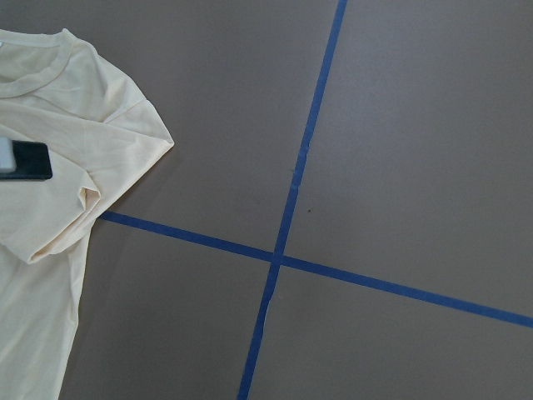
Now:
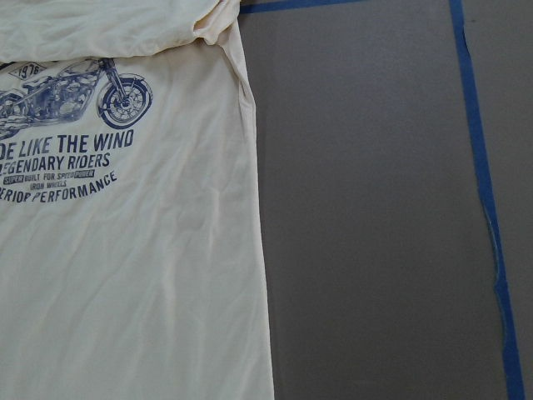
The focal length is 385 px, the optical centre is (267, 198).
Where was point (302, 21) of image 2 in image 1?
[145, 249]
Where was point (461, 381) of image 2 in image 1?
out of view
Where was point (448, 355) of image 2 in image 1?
out of view
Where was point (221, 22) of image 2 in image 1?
[68, 241]
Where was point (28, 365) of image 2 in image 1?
out of view
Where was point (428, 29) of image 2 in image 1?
[239, 295]
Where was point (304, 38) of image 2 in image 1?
[141, 267]
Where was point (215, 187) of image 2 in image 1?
[21, 390]
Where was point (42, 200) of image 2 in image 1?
out of view
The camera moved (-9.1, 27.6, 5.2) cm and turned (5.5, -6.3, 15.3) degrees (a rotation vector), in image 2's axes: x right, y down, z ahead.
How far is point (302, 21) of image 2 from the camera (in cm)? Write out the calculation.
Match in image 1: (145, 249)
Lens distortion: small
With the camera's turn undone = (145, 249) rotated by (-5.5, 6.3, -15.3) degrees = (210, 310)
Shift in y = 310 − 21 = 289 px
Pixels from centre = 310 − 198 = 112 px
Depth = (focal length × move down − pixels from centre × move ahead) ÷ shift = (385 × 27.6 − 112 × 5.2) ÷ 289 = (10626 − 582.4) ÷ 289 = 10043.6 ÷ 289 = 34.8 cm
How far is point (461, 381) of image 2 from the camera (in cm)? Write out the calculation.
Match in image 1: out of view, so can't triangulate
Estimated depth ≈ 24.6 cm
